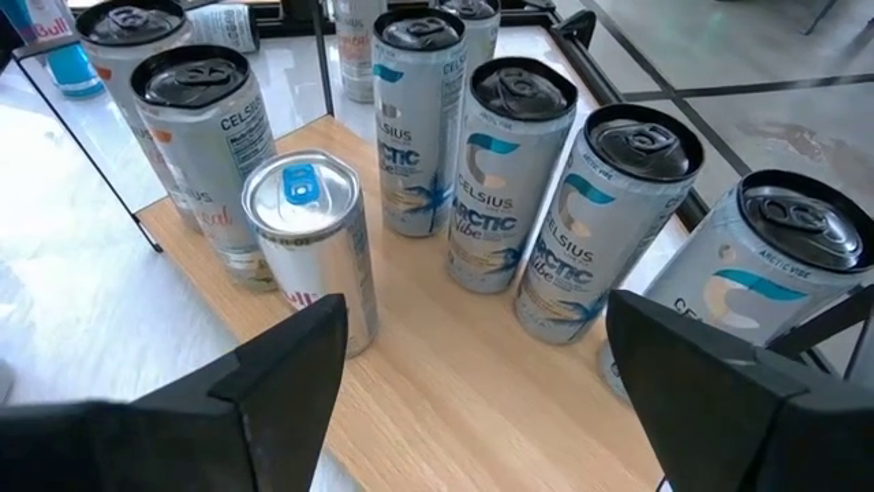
Is the black-topped can seen at (195, 84) less or more of a hazard to an arm working on the right side of the view than to one on the left? Answer: Less
To make the blue-and-silver can seen at (520, 103) bump the black-topped can seen at (195, 84) by a sideways shove, should the shove go leftward or rightward, as the camera sees it? Answer: Leftward
